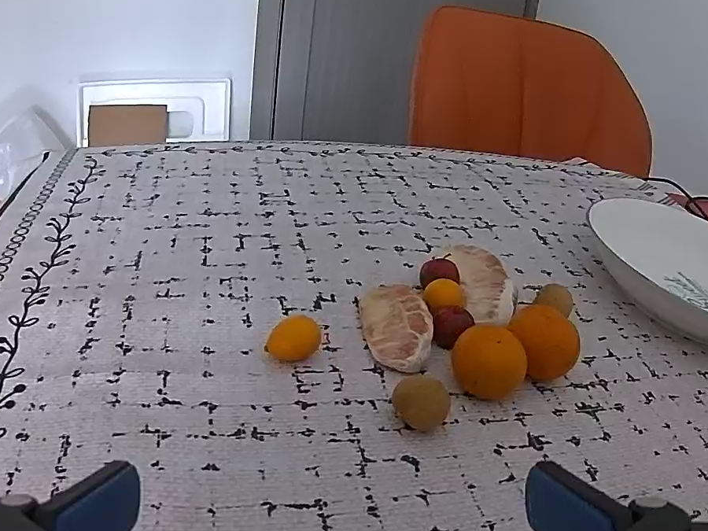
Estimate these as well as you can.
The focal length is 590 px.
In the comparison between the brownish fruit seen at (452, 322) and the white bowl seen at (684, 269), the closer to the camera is the brownish fruit.
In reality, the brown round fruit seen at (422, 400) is 1.1 inches wide.
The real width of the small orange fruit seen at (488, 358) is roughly 1.5 inches.
